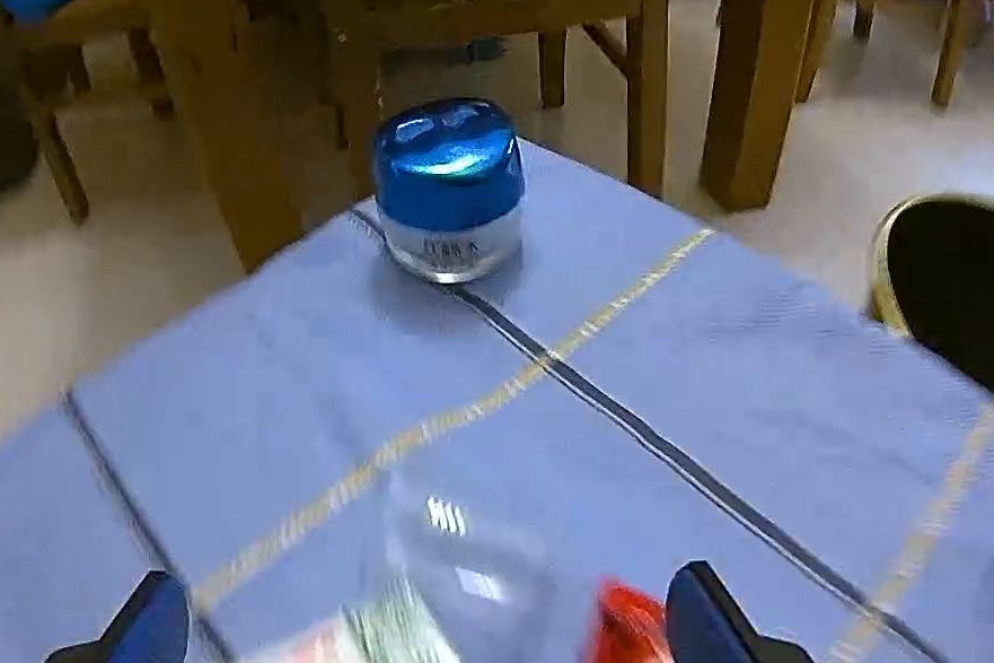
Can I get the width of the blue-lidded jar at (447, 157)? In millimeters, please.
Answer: 59 mm
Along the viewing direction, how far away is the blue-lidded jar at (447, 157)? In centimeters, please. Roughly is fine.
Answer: 26 cm
